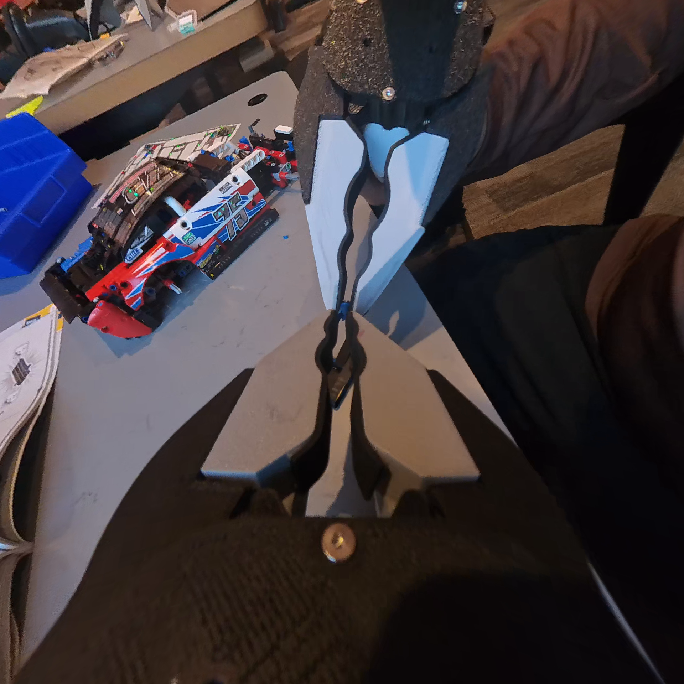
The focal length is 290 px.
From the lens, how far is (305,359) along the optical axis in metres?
0.099

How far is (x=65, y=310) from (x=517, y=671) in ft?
1.077

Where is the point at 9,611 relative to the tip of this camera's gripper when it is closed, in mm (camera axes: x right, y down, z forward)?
(-199, 176, 20)

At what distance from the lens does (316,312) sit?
229 millimetres

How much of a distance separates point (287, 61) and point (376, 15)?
9.444 feet

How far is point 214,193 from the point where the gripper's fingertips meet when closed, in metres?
0.202

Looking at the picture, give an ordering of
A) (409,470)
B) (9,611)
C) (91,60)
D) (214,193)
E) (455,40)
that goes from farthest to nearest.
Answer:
(91,60) → (214,193) → (9,611) → (455,40) → (409,470)

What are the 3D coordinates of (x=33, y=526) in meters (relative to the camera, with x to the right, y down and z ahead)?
(-0.218, 0.131, 0.203)

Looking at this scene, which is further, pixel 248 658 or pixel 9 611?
pixel 9 611

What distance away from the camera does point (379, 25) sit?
13.0 centimetres

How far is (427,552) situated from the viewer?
0.160 ft

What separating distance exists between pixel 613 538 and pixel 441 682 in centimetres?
25.6

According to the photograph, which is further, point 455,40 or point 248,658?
point 455,40

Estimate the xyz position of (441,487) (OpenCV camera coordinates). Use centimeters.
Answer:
(2.2, 3.2, 6.2)

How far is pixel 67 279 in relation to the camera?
0.275 meters

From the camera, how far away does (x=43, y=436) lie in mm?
241

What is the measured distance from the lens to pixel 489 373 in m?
0.278

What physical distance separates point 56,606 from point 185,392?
0.140 m

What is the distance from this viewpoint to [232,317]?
251 millimetres

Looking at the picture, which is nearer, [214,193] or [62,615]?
[62,615]

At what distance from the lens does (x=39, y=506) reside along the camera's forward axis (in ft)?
0.688

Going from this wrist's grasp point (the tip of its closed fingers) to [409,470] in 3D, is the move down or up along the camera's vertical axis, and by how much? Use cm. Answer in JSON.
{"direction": "down", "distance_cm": 4.4}

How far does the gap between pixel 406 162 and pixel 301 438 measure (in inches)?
5.36

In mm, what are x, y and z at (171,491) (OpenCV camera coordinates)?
(-36, 32, 61)

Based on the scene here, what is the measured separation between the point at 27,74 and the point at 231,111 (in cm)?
35.9

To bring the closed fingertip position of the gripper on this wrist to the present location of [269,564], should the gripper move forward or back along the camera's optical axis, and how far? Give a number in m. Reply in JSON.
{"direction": "back", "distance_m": 0.105}

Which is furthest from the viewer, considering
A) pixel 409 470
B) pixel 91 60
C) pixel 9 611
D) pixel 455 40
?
pixel 91 60
